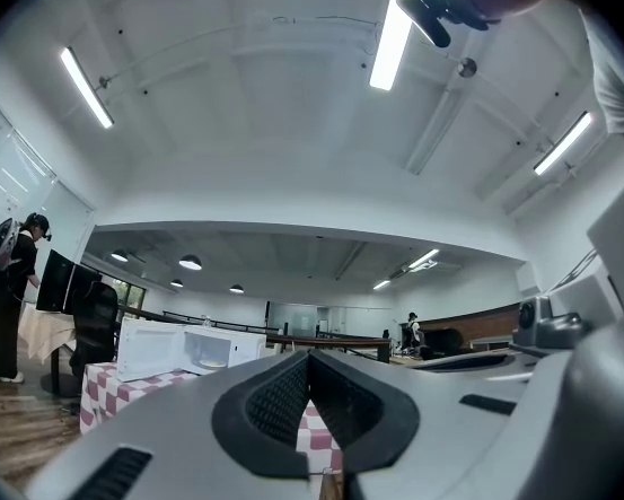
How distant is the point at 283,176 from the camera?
87.74 inches

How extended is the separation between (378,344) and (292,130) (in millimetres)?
2985

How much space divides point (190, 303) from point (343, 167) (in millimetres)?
6353

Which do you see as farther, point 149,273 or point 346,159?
point 149,273

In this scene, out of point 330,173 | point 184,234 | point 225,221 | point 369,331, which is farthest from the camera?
point 369,331

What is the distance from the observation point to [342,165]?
239.3cm

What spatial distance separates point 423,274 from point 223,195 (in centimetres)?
603.4

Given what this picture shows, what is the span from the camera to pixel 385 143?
7.553 feet

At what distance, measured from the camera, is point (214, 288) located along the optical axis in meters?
5.450

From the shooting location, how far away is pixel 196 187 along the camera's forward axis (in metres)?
2.108

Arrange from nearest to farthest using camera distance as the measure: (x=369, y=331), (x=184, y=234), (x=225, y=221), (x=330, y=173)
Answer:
(x=225, y=221) < (x=330, y=173) < (x=184, y=234) < (x=369, y=331)

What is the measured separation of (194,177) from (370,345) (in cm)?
318.4

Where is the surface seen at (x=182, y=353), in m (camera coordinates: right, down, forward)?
(-0.683, 0.538, 0.660)

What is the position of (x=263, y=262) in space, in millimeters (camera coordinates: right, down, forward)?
(-1708, 428, 5832)

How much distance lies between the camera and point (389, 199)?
2180mm

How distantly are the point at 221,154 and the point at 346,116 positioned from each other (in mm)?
2007

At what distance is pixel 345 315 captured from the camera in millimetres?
5376

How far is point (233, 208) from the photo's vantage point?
6.391 feet

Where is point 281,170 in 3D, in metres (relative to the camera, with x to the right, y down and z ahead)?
(-0.417, -1.117, 2.278)

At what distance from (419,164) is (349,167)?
1096 mm

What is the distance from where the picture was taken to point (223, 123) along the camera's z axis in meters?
2.205

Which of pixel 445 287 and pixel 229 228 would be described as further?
pixel 445 287

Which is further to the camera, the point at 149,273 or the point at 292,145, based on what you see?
the point at 149,273
